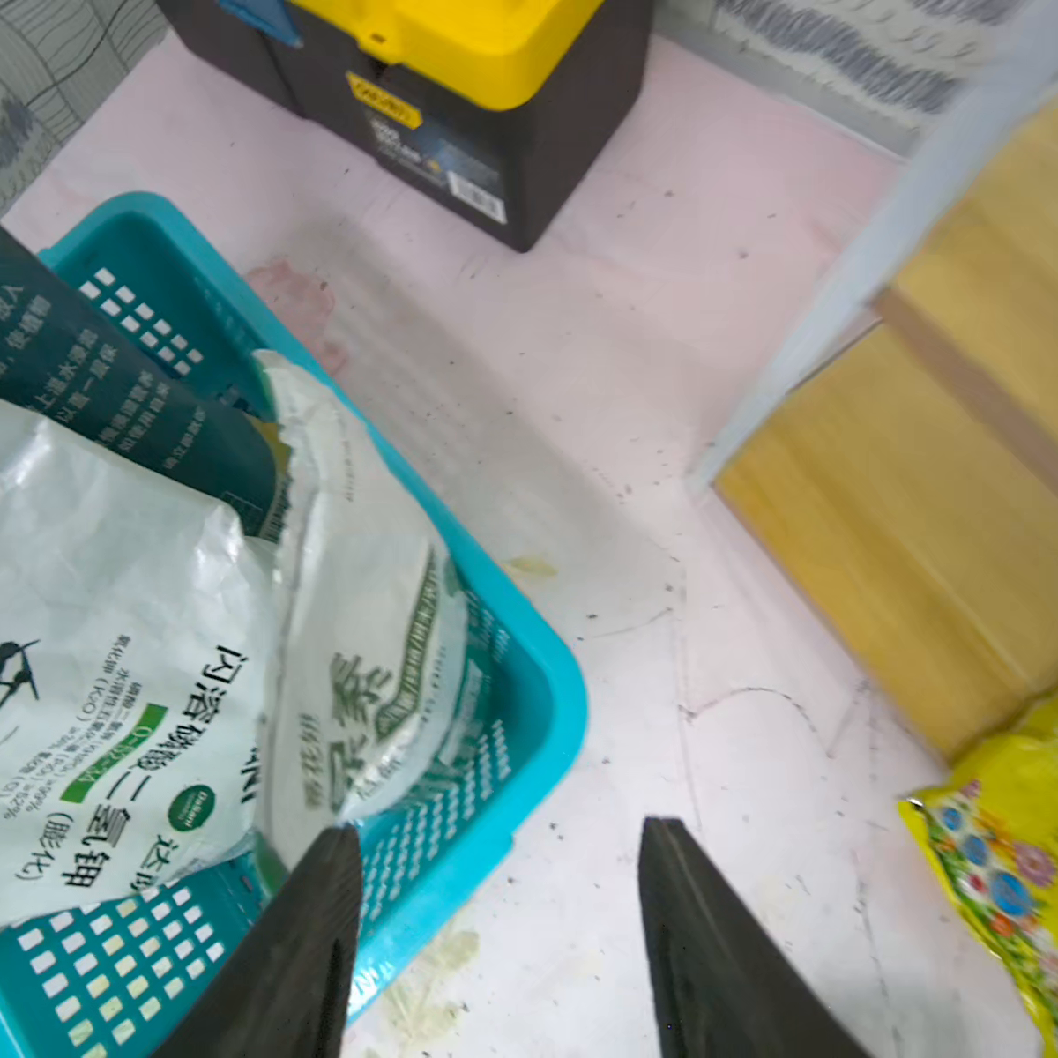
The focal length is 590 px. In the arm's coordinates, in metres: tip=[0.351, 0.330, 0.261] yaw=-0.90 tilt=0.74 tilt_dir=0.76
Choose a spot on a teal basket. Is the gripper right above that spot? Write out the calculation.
Teal basket: pixel (82, 982)
Spot straight below the gripper: (527, 761)
Gap right in the picture ≈ -0.196 m
Gap up in the picture ≈ -0.091 m
Picture right, in the arm's axes = (cos(yaw), sin(yaw)) = (cos(-0.90), sin(-0.90)) = (0.622, -0.783)
Picture up, in the arm's axes = (-sin(yaw), cos(yaw)) = (0.783, 0.622)
Move = gap right × picture right + gap up × picture up = -0.196 × (0.622, -0.783) + (-0.091) × (0.783, 0.622) = (-0.193, 0.097) m
Target = tip + move = (0.351, 0.330) + (-0.193, 0.097) = (0.158, 0.427) m
Length of the move = √((-0.193)² + 0.097²) = 0.216 m
Lined up (within 0.02 m)? 0.216 ≥ 0.02, so no
